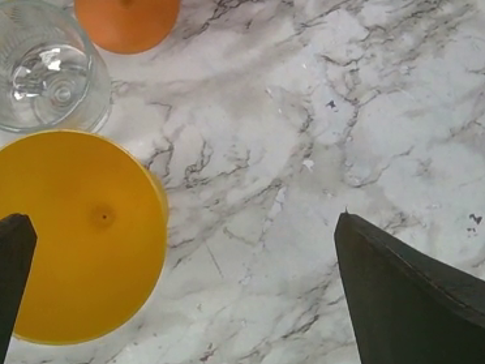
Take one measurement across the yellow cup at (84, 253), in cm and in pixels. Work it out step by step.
Physical size ≈ 8.3 cm
Edge pixels: (14, 141), (126, 320)
Size in the image = sqrt((126 - 14)^2 + (320 - 141)^2) = 211 px
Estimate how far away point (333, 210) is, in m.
0.373
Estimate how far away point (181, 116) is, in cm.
37.0
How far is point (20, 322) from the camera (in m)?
0.198
